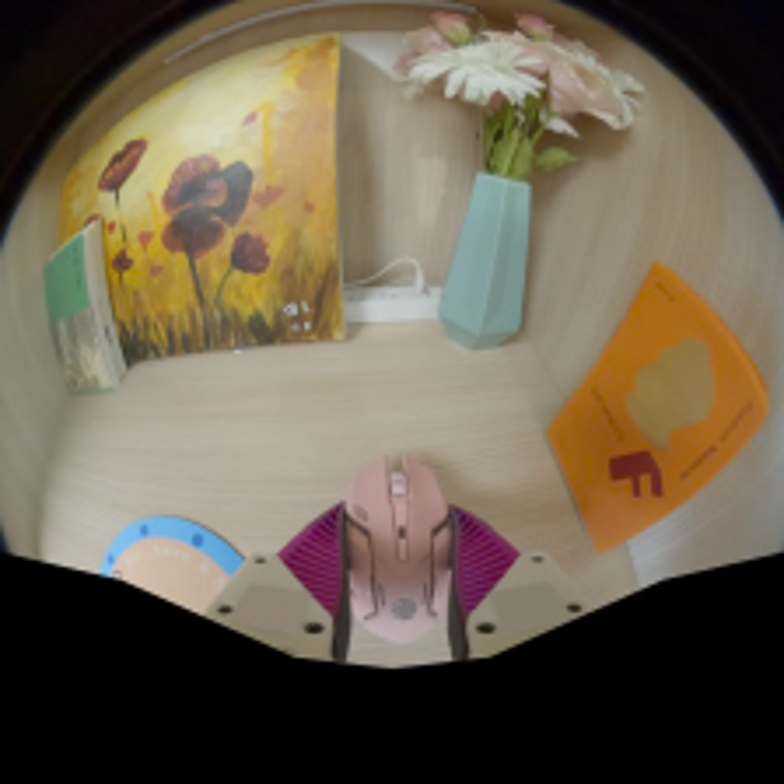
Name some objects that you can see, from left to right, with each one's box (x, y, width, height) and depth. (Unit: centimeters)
- white power strip: [343, 287, 98, 35]; 36.2 cm
- teal vase: [438, 172, 94, 178]; 28.5 cm

